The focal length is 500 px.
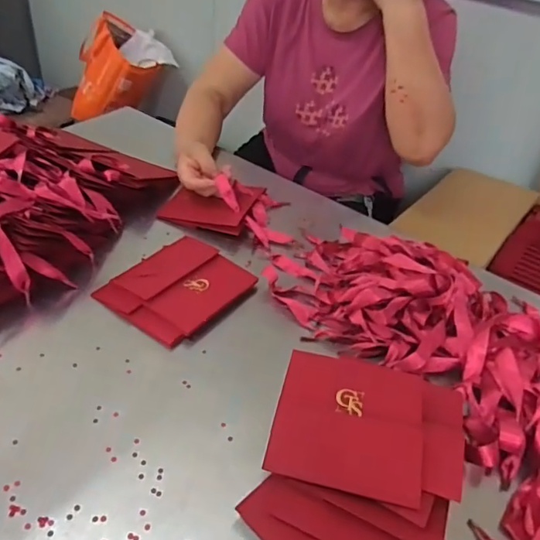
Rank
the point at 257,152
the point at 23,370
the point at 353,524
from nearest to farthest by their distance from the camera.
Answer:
the point at 353,524
the point at 23,370
the point at 257,152

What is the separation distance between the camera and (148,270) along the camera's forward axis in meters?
0.672

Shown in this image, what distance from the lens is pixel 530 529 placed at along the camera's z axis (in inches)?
18.16

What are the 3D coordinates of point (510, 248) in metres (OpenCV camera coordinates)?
(0.440, -0.039, 0.915)

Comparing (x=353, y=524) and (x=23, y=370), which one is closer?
(x=353, y=524)

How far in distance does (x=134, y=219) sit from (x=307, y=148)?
1.548 ft

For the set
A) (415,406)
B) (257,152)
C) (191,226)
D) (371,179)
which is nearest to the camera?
(415,406)

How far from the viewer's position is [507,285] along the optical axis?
0.799 m

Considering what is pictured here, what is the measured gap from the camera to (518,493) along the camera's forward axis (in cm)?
49.1

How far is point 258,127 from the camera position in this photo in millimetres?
1291

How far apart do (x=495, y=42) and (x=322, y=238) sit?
0.708 meters

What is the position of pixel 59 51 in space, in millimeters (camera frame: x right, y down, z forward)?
(-846, -880, 2018)

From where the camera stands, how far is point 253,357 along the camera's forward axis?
601mm

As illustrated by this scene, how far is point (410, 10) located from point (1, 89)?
1312mm

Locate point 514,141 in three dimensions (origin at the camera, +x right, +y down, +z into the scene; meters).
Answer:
(0.581, -0.307, 1.193)

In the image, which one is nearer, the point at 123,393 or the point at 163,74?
the point at 123,393

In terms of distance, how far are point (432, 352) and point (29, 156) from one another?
61.4 cm

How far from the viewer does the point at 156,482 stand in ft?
1.550

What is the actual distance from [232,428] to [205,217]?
36.5cm

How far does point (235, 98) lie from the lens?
1040 mm

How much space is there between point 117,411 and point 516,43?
3.673 ft

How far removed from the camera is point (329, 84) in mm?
1007
